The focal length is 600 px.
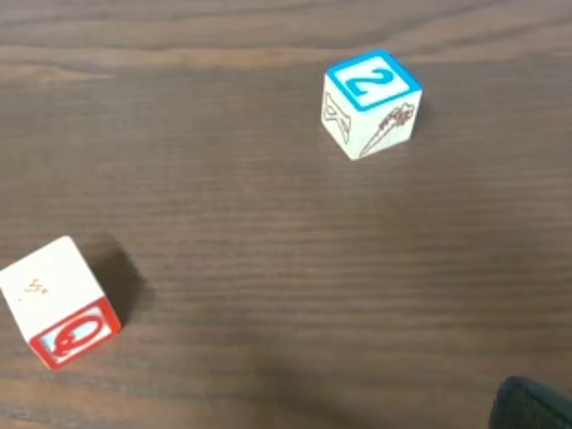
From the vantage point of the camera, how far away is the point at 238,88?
292 millimetres

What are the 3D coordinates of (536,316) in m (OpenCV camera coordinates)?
(0.088, 0.036, 0.226)

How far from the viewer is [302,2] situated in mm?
331

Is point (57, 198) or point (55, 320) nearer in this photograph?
point (55, 320)

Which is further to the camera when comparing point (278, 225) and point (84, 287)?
point (278, 225)

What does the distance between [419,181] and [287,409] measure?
4.43 inches

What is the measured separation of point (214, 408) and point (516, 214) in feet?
0.46

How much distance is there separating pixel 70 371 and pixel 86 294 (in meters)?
0.03

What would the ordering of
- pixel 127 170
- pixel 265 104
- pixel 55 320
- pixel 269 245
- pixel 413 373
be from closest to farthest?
pixel 55 320
pixel 413 373
pixel 269 245
pixel 127 170
pixel 265 104

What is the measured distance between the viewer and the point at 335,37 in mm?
314

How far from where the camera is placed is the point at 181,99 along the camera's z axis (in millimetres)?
288

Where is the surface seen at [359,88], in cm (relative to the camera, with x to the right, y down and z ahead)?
(2.9, -5.1, 24.9)

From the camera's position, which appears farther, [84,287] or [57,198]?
[57,198]

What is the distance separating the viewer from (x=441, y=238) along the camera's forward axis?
245 mm

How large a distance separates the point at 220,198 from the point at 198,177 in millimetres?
15

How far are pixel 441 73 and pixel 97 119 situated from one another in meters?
0.17

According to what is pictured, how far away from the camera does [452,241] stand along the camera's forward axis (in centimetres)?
24.4

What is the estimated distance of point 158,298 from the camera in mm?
226

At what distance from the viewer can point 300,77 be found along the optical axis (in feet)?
0.97

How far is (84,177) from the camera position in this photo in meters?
0.26

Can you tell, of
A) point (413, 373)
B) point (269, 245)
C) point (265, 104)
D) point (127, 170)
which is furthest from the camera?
point (265, 104)

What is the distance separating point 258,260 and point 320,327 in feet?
0.12

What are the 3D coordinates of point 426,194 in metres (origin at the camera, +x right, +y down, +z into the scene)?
(0.057, -0.008, 0.257)
